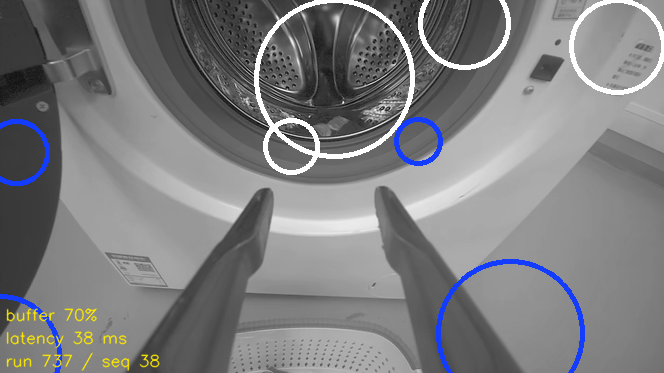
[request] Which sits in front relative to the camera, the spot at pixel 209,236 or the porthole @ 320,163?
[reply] The porthole @ 320,163
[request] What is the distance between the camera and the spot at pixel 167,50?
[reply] 23.2 centimetres
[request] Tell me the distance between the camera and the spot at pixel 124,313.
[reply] 46.7 centimetres
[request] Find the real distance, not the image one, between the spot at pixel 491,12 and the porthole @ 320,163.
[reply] 22.0 centimetres
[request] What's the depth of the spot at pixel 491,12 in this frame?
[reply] 21.8 centimetres
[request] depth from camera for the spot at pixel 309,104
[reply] 66.6 centimetres
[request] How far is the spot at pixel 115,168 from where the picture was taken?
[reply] 27.8 centimetres
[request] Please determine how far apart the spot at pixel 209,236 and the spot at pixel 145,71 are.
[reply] 22.5 centimetres
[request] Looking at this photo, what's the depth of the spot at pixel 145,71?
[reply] 22.7 centimetres
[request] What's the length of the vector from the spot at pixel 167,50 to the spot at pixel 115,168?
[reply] 14.4 centimetres
